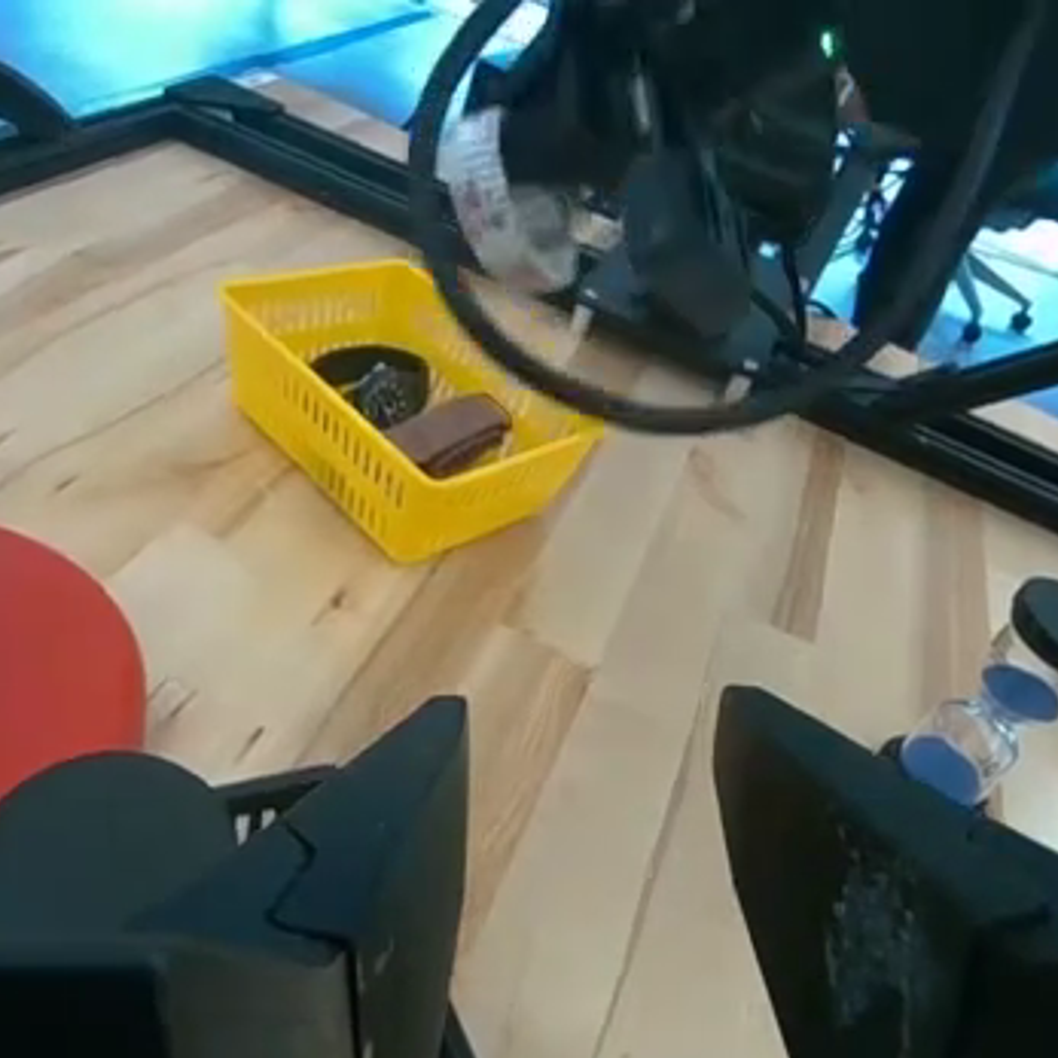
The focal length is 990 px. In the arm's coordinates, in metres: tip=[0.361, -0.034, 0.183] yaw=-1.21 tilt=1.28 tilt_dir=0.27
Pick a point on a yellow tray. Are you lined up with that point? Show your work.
Yellow tray: at (400, 397)
Where the gripper would land if lowered vertically: below the image
Error right in the image ≈ -0.022 m
Error up in the image ≈ 0.339 m
Image right, in the arm's axes = (cos(yaw), sin(yaw)) = (cos(-1.21), sin(-1.21)) = (0.353, -0.936)
Image up, in the arm's axes = (-sin(yaw), cos(yaw)) = (0.936, 0.353)
Move = error right × image right + error up × image up = -0.022 × (0.353, -0.936) + 0.339 × (0.936, 0.353) = (0.310, 0.140) m
New position = tip + move = (0.361, -0.034) + (0.310, 0.140) = (0.671, 0.106) m
Length of the move = √(0.310² + 0.140²) = 0.340 m
Lined up (within 0.02 m)? 0.340 ≥ 0.02, so no
